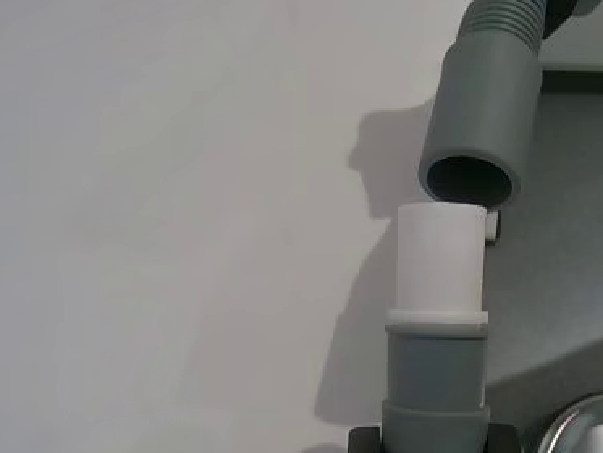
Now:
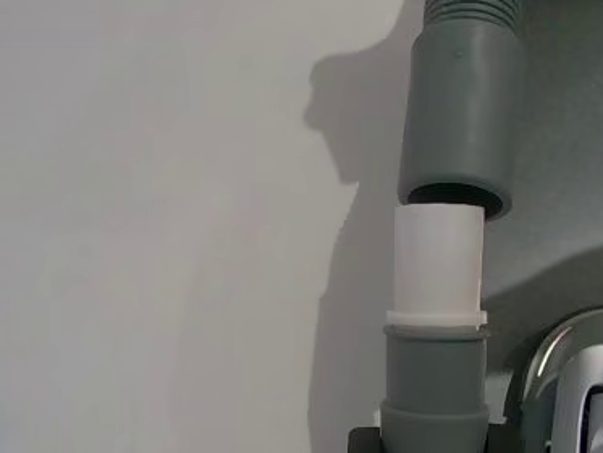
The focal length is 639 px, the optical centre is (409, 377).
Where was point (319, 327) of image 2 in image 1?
[339, 364]
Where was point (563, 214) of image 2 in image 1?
[577, 301]
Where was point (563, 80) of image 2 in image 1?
[580, 178]
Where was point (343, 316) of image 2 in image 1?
[362, 355]
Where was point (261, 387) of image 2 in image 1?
[281, 416]
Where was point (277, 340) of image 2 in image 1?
[299, 374]
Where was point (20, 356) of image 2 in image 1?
[62, 376]
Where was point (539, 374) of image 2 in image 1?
out of view
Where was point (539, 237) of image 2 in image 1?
[553, 321]
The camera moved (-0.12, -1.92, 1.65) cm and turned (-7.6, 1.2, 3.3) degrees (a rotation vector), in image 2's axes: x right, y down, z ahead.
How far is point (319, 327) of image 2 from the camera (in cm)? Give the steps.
In image 1: (339, 364)
Lens distortion: small
Corrected for the turn = (339, 364) rotated by (7.6, -1.2, -3.3) degrees = (321, 283)
Disparity in y = 283 - 327 = -44 px
Pixels from centre = 283 - 377 = -94 px
Depth = (focal length × move down - pixels from centre × move ahead) / disparity = (639 × (-1.92) - (-94) × 1.65) / (-44) = (-1226.88 - (-155.1)) / (-44) = -1071.78 / (-44) = 24.4 cm
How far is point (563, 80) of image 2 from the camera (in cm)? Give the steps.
In image 1: (580, 178)
Lens distortion: small
Corrected for the turn = (580, 178) rotated by (7.6, -1.2, -3.3) degrees = (560, 72)
Disparity in y = 72 - 80 = -8 px, too small to triangulate
Estimated depth ≈ 104.0 cm
